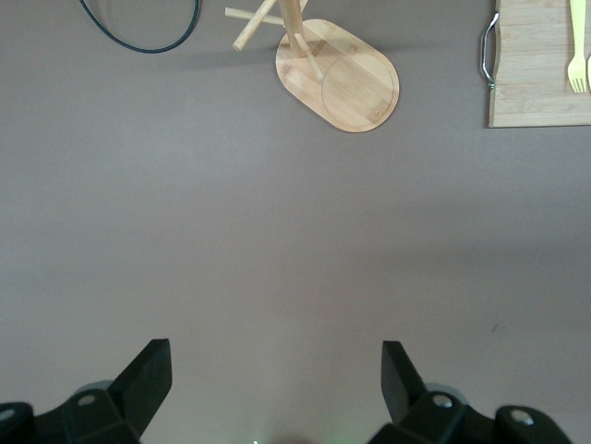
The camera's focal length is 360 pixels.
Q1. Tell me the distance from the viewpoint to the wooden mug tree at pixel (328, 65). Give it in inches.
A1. 23.3 inches, roughly.

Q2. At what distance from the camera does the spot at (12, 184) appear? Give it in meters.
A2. I'd say 0.667 meters.

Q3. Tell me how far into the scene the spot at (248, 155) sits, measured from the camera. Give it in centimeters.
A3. Depth: 63.3 centimeters.

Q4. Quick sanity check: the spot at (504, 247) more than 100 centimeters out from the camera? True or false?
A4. False

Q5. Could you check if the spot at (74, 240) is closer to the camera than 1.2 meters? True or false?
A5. True

